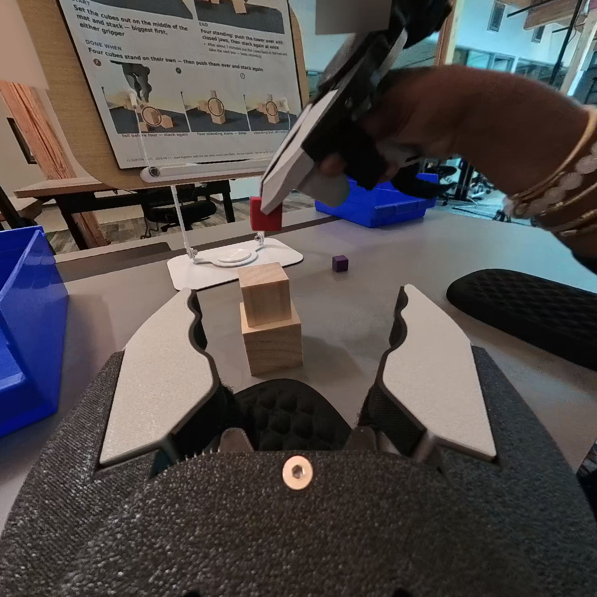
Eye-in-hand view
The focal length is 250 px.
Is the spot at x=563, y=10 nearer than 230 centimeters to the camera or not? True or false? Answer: false
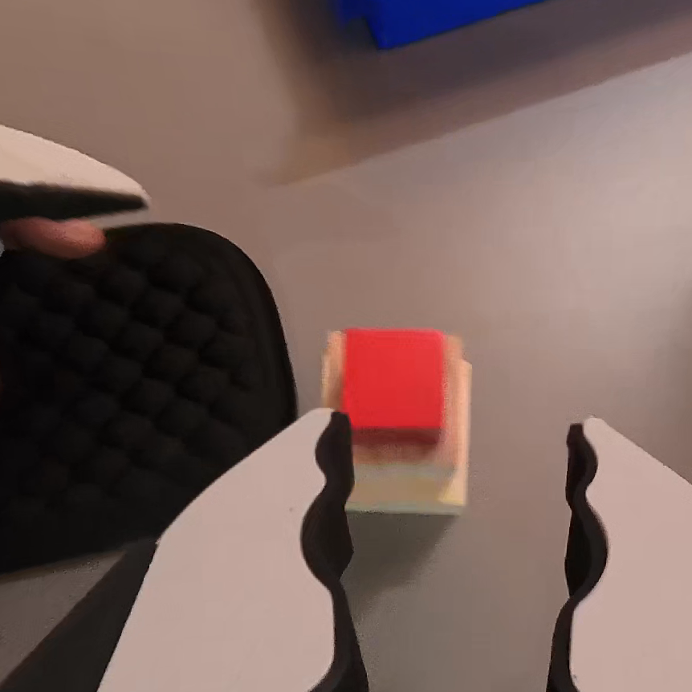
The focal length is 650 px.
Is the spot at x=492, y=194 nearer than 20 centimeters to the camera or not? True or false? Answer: false
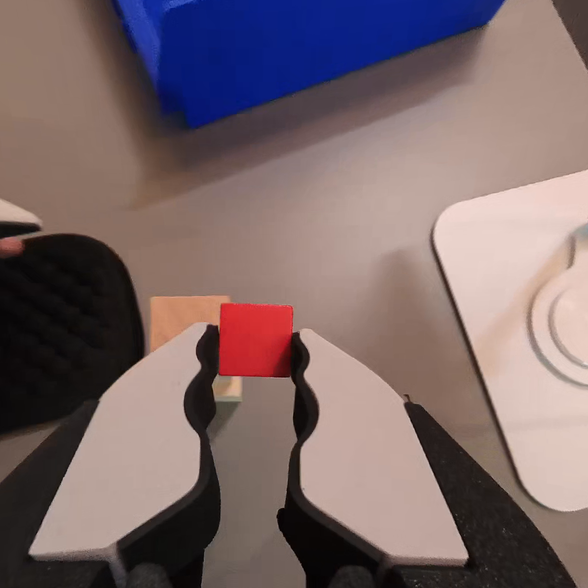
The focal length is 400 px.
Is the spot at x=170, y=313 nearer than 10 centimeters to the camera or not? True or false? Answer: false
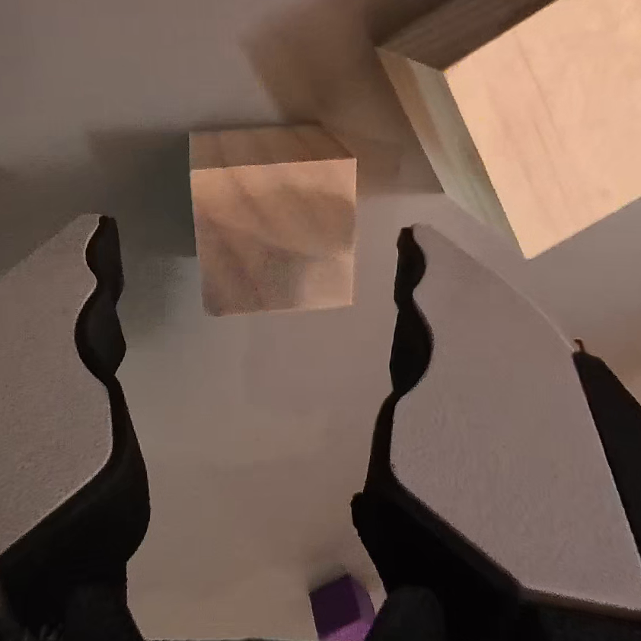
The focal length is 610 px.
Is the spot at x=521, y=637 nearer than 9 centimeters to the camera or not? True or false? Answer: true
